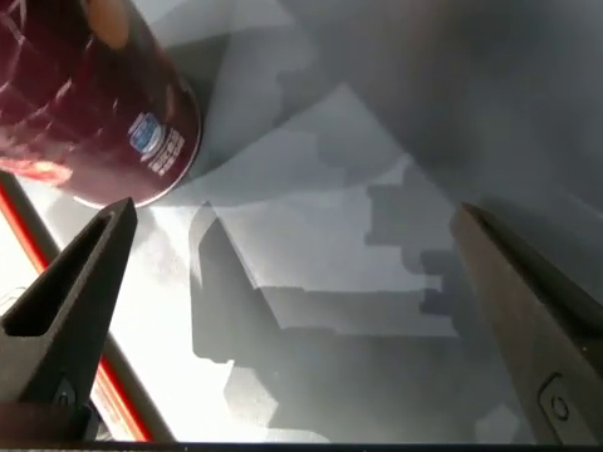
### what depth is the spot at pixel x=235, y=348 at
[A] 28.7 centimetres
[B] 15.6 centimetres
B

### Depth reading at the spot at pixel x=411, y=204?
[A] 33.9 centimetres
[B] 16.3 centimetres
B

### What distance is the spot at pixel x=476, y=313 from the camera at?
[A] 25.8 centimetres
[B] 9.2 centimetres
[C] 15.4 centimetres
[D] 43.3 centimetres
C

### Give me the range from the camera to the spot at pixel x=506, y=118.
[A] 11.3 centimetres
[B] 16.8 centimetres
B

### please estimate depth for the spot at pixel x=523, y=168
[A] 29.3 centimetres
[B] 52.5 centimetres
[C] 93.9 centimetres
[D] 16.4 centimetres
D

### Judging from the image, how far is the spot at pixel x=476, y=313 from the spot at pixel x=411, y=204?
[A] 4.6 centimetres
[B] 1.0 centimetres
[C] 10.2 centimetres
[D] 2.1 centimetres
A

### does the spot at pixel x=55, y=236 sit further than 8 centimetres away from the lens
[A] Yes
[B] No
A

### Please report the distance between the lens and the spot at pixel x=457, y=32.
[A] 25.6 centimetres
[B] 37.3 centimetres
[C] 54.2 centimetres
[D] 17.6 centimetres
D

